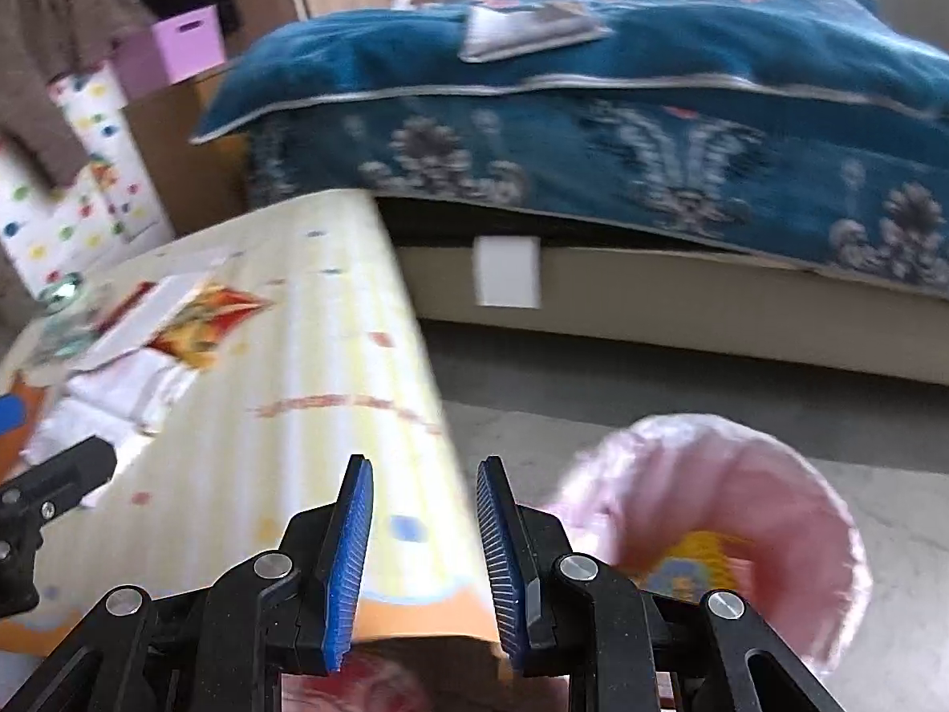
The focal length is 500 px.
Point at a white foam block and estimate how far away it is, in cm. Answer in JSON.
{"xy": [507, 264], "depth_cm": 63.7}
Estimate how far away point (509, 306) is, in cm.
67.1
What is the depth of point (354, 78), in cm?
51.3
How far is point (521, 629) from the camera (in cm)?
6.7
